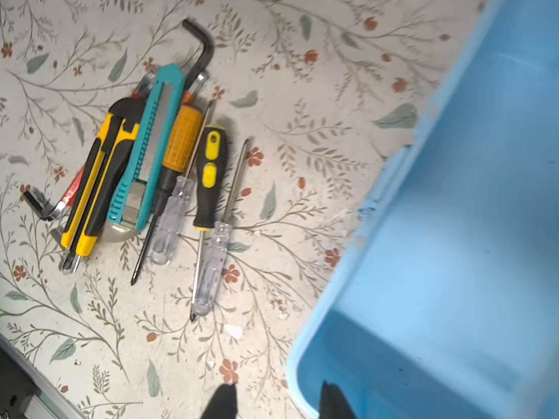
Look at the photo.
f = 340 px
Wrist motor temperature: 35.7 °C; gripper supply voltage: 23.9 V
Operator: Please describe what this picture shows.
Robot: The picture shows several hand tools, including screwdrivers and utility knives, lying on a floral-patterned surface beside a light blue plastic container.
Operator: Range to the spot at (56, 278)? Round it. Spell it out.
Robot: thirty-four centimetres
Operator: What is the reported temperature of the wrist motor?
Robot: 35.7 °C
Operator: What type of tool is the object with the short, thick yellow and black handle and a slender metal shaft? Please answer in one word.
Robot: Screwdriver
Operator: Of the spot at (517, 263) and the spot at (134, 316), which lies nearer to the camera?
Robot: the spot at (517, 263)
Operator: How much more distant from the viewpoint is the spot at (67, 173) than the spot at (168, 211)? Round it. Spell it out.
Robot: five centimetres
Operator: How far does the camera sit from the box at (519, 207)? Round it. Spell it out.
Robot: twenty-four centimetres
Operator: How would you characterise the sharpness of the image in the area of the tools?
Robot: The tools appear reasonably sharp and can be clearly distinguished.
